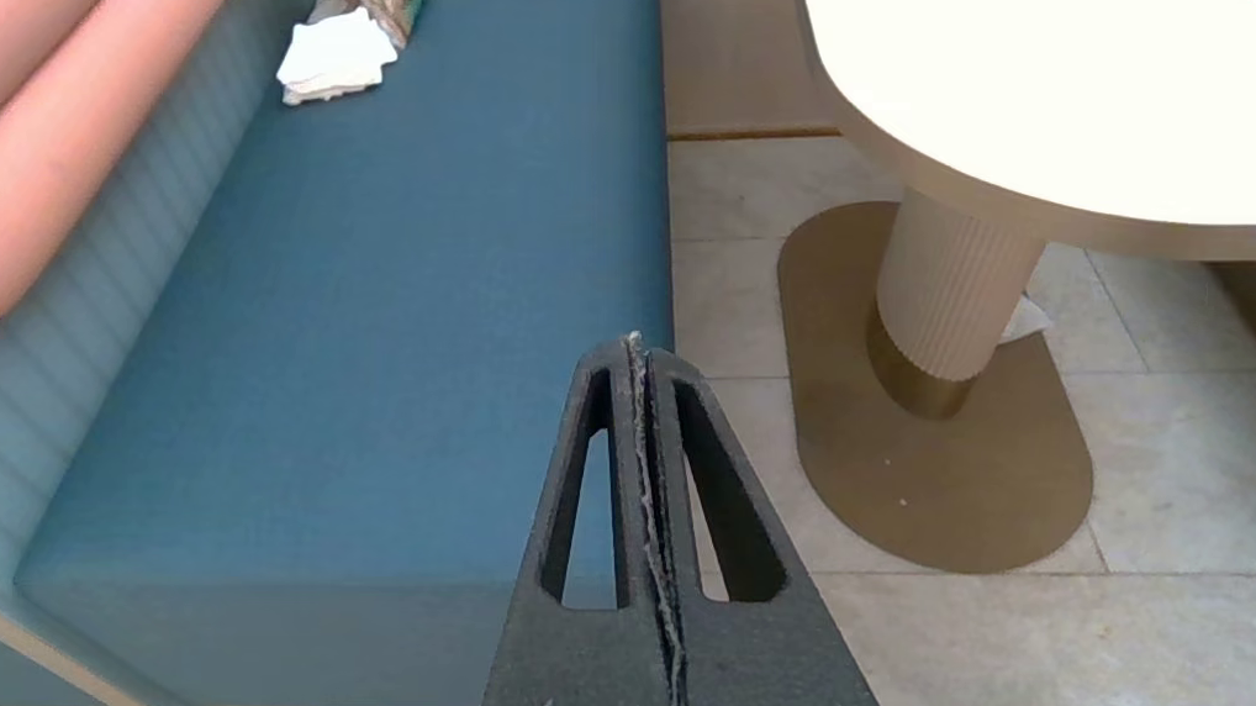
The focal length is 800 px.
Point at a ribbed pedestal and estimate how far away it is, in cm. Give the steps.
Location: (958, 290)
Endpoints: (877, 287), (1000, 335)
Span in pixels = √((1000 − 877)² + (335 − 287)²) = 132 px
Real span ≈ 16.3 cm
Depth = focal length × real span / span in pixels = 800 × 16.3 / 132 = 98.8 cm
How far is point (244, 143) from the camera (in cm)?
90.7
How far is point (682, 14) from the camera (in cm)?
141.9
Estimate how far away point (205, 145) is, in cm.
84.8
